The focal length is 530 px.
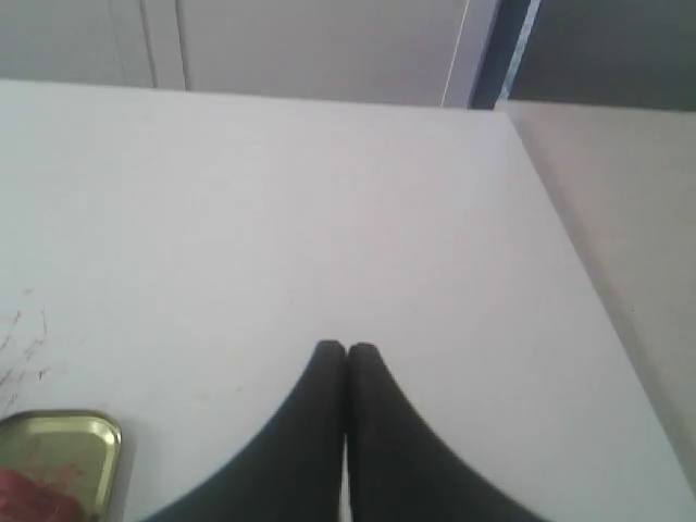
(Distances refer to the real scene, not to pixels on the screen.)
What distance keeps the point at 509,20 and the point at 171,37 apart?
50.2cm

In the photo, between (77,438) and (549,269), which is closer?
(77,438)

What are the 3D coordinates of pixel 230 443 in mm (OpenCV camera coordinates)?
(-78, 137, 357)

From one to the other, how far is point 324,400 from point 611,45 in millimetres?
888

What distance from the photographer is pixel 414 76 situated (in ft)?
2.782

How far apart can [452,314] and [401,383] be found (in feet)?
1.207

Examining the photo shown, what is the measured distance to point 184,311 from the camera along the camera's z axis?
0.431 m

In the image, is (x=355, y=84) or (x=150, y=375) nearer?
(x=150, y=375)

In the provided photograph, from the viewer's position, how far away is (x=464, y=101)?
34.41 inches

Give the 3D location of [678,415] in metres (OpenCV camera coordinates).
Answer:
(0.244, 0.132, 0.399)

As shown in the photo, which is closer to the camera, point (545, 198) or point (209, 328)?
point (209, 328)

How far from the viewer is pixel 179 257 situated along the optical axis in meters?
0.472

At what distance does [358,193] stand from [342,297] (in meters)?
0.140

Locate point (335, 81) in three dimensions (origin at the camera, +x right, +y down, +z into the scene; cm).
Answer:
(-1.9, -24.8, 85.2)

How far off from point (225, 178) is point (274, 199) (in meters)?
0.061

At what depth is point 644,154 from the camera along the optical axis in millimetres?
649

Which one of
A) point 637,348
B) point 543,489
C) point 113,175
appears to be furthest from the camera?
point 113,175

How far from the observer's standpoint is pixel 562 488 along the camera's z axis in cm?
35.0

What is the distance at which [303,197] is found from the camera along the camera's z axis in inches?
21.32

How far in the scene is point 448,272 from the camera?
0.480 metres

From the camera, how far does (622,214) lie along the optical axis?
0.565 metres

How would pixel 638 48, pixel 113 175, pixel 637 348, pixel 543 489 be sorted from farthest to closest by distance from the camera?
pixel 638 48 > pixel 113 175 > pixel 637 348 > pixel 543 489

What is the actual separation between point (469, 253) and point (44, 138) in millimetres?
465
